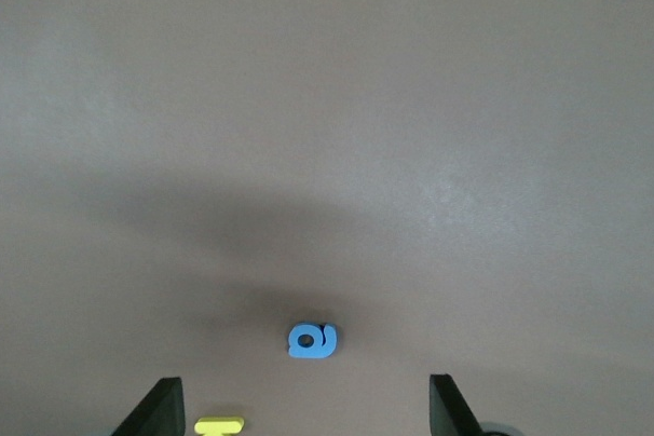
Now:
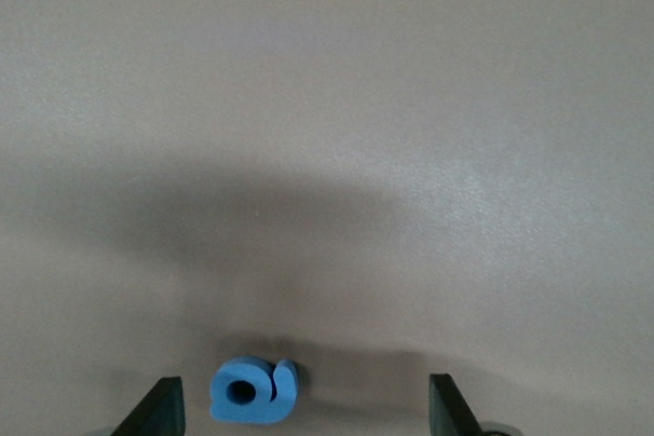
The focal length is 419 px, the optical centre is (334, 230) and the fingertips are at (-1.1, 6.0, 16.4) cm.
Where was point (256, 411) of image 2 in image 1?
[314, 351]
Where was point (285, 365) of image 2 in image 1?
[330, 325]
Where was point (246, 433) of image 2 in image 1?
[309, 362]
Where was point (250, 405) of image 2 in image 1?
[311, 348]
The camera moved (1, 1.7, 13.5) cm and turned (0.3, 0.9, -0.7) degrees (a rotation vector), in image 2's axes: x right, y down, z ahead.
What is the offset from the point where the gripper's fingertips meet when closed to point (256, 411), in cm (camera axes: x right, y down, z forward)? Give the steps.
Same point in image 1: (314, 351)
Lens distortion: small
Without the rotation = (314, 351) rotated by (-0.3, -0.9, 0.7) degrees = (306, 353)
Parallax in y = 353 - 411 = -58 px
Pixels from centre = 353 - 230 = 123 px
Depth = (focal length * move down - pixels from centre * move ahead) / parallax = (419 * 1.7 - 123 * 13.5) / (-58) = (712.3 - 1660.5) / (-58) = -948.2 / (-58) = 16.3 cm
Right of the camera = (x - centre x) * depth / focal length = (256 - 334) * 16.3 / 419 = -3.0 cm
Down from the camera = (y - centre y) * depth / focal length = (411 - 230) * 16.3 / 419 = 7.0 cm
Offset = (right, down, depth) - fingertips = (-3.0, 7.0, 16.3) - (-1.1, 6.0, 16.4) = (-1.9, 1.0, -0.1) cm
Would closing now pinch that exact spot? maybe
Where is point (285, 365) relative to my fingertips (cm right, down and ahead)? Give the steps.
Same point in image 1: (330, 325)
Lens distortion: small
Without the rotation = (330, 325) rotated by (-0.3, -0.9, 0.7) degrees = (322, 327)
Parallax in y = 327 - 365 = -38 px
Pixels from centre = 327 - 230 = 97 px
Depth = (focal length * move down - pixels from centre * move ahead) / parallax = (419 * 1.7 - 97 * 13.5) / (-38) = (712.3 - 1309.5) / (-38) = -597.2 / (-38) = 15.7 cm
Right of the camera = (x - centre x) * depth / focal length = (285 - 334) * 15.7 / 419 = -1.8 cm
Down from the camera = (y - centre y) * depth / focal length = (365 - 230) * 15.7 / 419 = 5.1 cm
Offset = (right, down, depth) - fingertips = (-1.8, 5.1, 15.7) - (-1.1, 6.0, 16.4) = (-0.7, -0.9, -0.7) cm
Would closing now pinch that exact spot? yes
